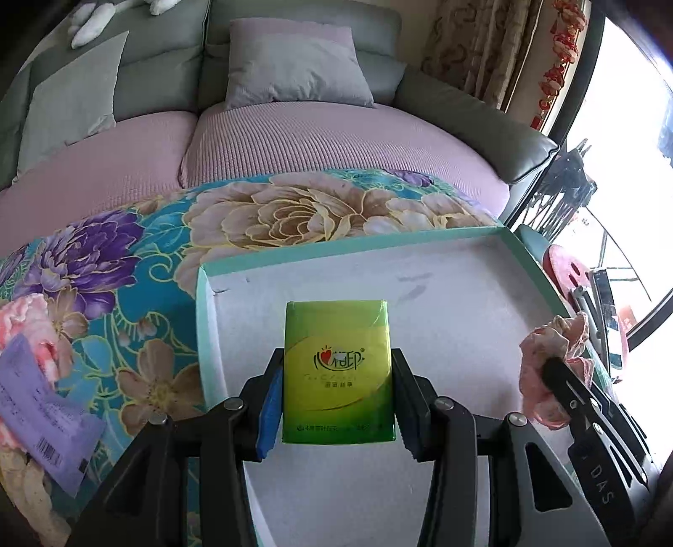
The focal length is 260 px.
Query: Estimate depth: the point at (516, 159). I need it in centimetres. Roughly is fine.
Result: 53 cm.
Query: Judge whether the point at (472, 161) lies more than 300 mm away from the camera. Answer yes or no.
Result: Yes.
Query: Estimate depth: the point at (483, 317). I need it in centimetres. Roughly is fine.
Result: 19 cm.
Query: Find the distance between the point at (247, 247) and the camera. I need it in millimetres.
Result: 204 mm.
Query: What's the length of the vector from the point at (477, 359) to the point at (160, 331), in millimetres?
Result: 229 mm.
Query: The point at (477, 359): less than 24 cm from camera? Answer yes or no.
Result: Yes.
